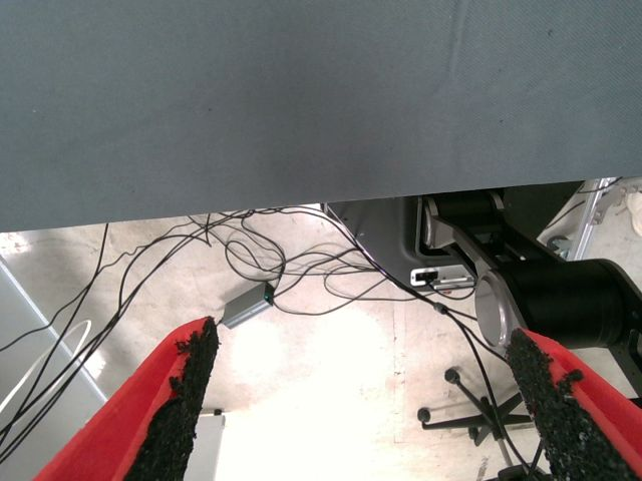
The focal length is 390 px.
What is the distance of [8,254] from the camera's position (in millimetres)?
1318

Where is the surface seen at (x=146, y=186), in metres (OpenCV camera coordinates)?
(-0.108, -0.034, 0.231)

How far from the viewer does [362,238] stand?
3.163ft

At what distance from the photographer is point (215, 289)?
146.7cm

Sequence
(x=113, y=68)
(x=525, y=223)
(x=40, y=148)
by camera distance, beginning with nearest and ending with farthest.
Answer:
(x=113, y=68) < (x=40, y=148) < (x=525, y=223)

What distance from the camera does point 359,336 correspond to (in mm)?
1637

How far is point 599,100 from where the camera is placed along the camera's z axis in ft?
0.700

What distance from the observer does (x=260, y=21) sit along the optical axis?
18.3 centimetres

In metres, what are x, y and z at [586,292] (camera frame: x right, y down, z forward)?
(0.338, 0.062, 0.505)

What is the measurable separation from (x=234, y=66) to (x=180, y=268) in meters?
1.311

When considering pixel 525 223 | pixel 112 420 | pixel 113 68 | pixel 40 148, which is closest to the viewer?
pixel 112 420

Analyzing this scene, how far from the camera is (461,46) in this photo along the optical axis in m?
0.194

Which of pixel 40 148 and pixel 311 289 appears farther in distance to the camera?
pixel 311 289

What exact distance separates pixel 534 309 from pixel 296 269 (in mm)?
989

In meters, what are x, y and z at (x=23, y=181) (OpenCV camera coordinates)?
(-0.178, -0.037, 0.225)

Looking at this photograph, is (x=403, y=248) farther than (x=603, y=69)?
Yes

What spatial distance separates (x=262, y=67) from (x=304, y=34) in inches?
1.03

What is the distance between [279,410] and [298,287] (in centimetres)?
83.7

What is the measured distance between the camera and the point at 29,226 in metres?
0.245

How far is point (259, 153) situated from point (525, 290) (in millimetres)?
437

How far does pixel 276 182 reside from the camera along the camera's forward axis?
0.769 feet

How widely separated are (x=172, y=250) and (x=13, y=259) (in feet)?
1.808

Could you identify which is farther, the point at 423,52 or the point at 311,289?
the point at 311,289
